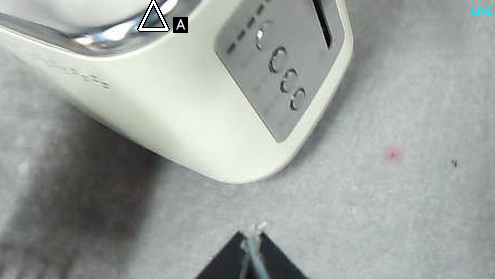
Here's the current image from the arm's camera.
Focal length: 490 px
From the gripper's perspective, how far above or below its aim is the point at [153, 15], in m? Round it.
In the tool frame, the up-or-down offset from the tool line to the point at [153, 15] is 0.05 meters up.
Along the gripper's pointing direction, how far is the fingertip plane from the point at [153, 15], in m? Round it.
Moving straight along its axis, the tool tip reaches the level of the point at [153, 15] after 0.08 meters.
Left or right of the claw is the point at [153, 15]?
To grasp the point at [153, 15], the jaws have to slide left.
